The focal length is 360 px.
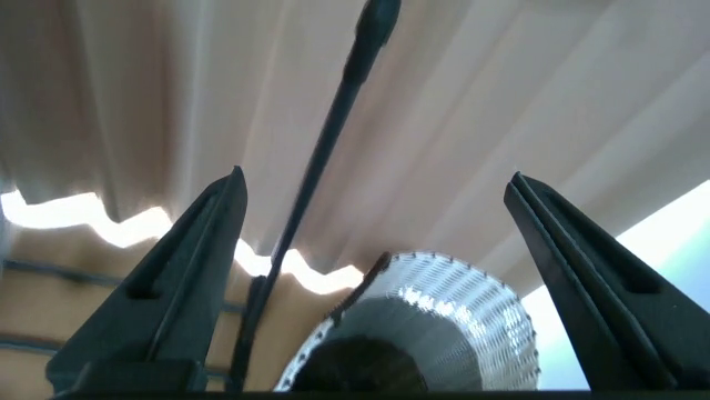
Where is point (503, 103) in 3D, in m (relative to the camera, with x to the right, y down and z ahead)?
(0.280, -0.183, 0.667)

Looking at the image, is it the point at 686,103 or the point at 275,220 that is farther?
the point at 275,220

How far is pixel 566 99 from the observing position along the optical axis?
2.080ft

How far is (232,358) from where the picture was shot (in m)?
0.763

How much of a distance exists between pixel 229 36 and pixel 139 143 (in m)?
0.309

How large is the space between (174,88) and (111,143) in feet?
0.663

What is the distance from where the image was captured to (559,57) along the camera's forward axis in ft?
1.958

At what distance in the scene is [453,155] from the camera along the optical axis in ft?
2.490

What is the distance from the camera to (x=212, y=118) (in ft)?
2.204

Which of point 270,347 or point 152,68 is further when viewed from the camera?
point 270,347

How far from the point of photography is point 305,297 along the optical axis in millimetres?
926

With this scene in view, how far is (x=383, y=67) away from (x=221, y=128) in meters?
0.327

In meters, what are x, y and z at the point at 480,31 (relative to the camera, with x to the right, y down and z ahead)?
(0.206, -0.276, 0.575)

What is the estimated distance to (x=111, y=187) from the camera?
78.7 cm

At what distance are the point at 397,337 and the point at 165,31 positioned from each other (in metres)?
0.742

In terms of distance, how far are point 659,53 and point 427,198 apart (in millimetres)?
482

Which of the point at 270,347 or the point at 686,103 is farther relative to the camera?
the point at 270,347

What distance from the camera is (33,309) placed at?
69.4cm

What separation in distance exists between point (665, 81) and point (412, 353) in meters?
0.696

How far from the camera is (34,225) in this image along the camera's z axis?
766 millimetres

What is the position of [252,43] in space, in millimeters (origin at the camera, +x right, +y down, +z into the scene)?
(-161, -253, 570)
